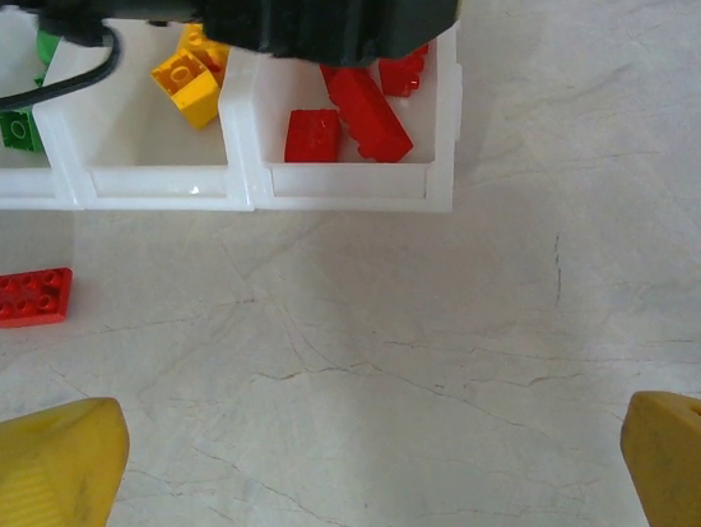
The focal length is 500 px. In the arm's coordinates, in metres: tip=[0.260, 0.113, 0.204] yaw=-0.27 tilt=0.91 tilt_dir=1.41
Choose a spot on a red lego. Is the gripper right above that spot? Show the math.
Red lego: pixel (23, 299)
Spot straight below the gripper: (422, 455)
Offset right in the picture ≈ -0.246 m
Offset up in the picture ≈ 0.091 m
Picture right, in the arm's axes = (cos(yaw), sin(yaw)) = (cos(-0.27), sin(-0.27)) = (0.964, -0.267)
Picture up, in the arm's axes = (-sin(yaw), cos(yaw)) = (0.267, 0.964)
Move = offset right × picture right + offset up × picture up = -0.246 × (0.964, -0.267) + 0.091 × (0.267, 0.964) = (-0.213, 0.153) m
Target = tip + move = (0.260, 0.113) + (-0.213, 0.153) = (0.047, 0.266) m
Length of the move = √((-0.213)² + 0.153²) = 0.262 m
Lined up (within 0.02 m)? 0.262 ≥ 0.02, so no
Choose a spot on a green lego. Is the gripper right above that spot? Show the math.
Green lego: pixel (18, 129)
Spot straight below the gripper: (422, 455)
Offset right in the picture ≈ -0.296 m
Offset up in the picture ≈ 0.228 m
Picture right, in the arm's axes = (cos(yaw), sin(yaw)) = (cos(-0.27), sin(-0.27)) = (0.964, -0.267)
Picture up, in the arm's axes = (-sin(yaw), cos(yaw)) = (0.267, 0.964)
Move = offset right × picture right + offset up × picture up = -0.296 × (0.964, -0.267) + 0.228 × (0.267, 0.964) = (-0.224, 0.299) m
Target = tip + move = (0.260, 0.113) + (-0.224, 0.299) = (0.036, 0.412) m
Length of the move = √((-0.224)² + 0.299²) = 0.374 m
Lined up (within 0.02 m)? 0.374 ≥ 0.02, so no
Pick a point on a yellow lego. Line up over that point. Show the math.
Yellow lego: pixel (187, 82)
Spot straight below the gripper: (422, 455)
Offset right in the picture ≈ -0.145 m
Offset up in the picture ≈ 0.233 m
Picture right, in the arm's axes = (cos(yaw), sin(yaw)) = (cos(-0.27), sin(-0.27)) = (0.964, -0.267)
Picture up, in the arm's axes = (-sin(yaw), cos(yaw)) = (0.267, 0.964)
Move = offset right × picture right + offset up × picture up = -0.145 × (0.964, -0.267) + 0.233 × (0.267, 0.964) = (-0.078, 0.263) m
Target = tip + move = (0.260, 0.113) + (-0.078, 0.263) = (0.182, 0.376) m
Length of the move = √((-0.078)² + 0.263²) = 0.274 m
Lined up before moving (within 0.02 m)? 0.274 ≥ 0.02, so no
